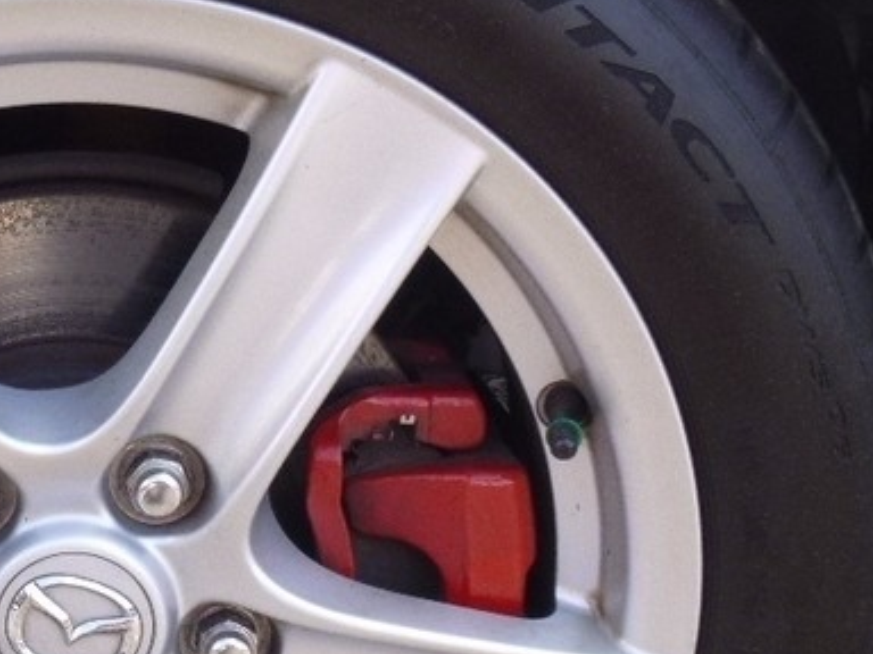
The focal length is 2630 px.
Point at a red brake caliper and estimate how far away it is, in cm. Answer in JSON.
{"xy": [423, 489], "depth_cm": 103.5}
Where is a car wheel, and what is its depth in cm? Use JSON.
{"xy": [69, 487], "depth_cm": 97.8}
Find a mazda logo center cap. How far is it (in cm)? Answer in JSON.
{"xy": [76, 630], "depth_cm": 98.5}
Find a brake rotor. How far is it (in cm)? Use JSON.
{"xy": [21, 337], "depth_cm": 106.2}
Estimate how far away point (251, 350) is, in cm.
97.0
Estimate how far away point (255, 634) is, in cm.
99.9
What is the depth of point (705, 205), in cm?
92.7
